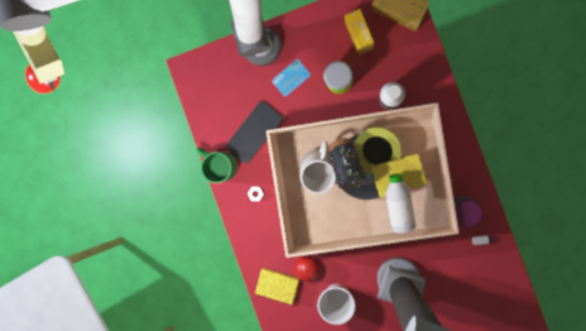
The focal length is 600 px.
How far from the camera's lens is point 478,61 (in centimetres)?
211.8

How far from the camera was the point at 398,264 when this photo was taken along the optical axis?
1.48 m

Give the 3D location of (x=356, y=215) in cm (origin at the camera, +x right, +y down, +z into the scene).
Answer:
(16.0, 12.5, 151.9)

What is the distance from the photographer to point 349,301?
4.946ft

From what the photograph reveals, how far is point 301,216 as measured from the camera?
1.53 meters

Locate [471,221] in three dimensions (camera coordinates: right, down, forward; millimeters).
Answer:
(411, 129, 1389)

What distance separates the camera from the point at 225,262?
7.360 ft

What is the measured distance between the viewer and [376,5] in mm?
1427

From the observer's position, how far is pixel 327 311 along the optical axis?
148.4 cm

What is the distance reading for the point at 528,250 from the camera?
2118 millimetres

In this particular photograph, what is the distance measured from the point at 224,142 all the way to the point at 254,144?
0.08m

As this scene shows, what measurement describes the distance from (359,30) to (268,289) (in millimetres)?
673

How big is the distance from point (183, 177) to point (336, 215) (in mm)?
895
